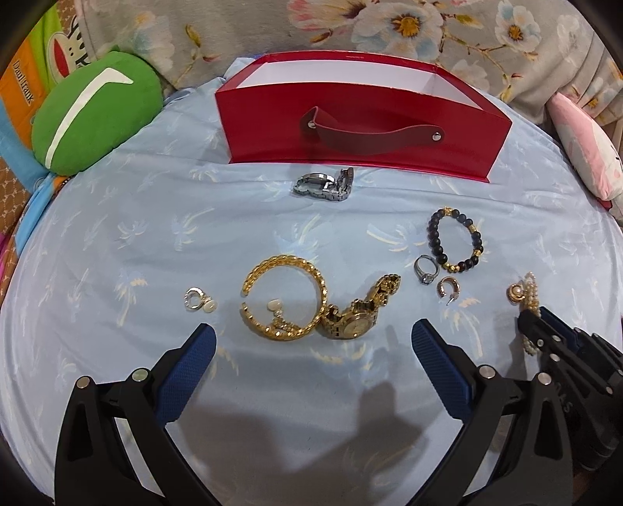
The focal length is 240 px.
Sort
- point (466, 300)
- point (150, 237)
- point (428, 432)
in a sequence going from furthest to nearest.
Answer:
point (150, 237), point (466, 300), point (428, 432)

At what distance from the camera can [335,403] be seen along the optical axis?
0.116 meters

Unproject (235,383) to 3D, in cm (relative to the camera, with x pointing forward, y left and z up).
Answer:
(12.3, 4.6, -7.8)

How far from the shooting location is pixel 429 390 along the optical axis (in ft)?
0.380

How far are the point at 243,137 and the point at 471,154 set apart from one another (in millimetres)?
255

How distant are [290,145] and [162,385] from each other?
23.5 cm

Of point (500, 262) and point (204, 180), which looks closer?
point (500, 262)

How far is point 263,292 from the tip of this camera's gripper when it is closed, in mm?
45

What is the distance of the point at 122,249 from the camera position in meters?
0.185

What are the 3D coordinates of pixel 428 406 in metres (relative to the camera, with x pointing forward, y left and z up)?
(0.110, -0.070, -0.092)

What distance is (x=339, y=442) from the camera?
10.2cm

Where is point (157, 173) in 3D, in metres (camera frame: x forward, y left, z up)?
(0.257, 0.203, 0.105)

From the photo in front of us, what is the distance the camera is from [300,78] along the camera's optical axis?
35.4 cm

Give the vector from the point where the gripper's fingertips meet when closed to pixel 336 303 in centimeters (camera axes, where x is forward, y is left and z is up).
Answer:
(2.3, -1.6, 0.2)

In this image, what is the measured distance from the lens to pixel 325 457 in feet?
0.317

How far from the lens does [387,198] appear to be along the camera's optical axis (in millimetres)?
210

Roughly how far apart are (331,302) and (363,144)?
13.6 centimetres

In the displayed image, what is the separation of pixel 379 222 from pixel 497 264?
118 mm

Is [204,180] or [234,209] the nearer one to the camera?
[234,209]

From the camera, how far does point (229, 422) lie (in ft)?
0.355

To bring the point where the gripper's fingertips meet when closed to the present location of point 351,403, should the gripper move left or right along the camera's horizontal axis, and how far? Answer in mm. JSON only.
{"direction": "right", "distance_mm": 23}

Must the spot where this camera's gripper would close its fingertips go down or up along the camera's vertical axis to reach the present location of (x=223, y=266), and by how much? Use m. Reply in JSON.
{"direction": "up", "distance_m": 0.024}

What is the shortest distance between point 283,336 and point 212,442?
8.4 cm

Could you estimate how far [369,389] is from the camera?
0.120m

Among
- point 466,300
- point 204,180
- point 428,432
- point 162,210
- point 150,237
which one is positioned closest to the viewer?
point 428,432

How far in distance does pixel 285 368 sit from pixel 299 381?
11 mm

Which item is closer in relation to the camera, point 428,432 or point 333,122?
point 428,432
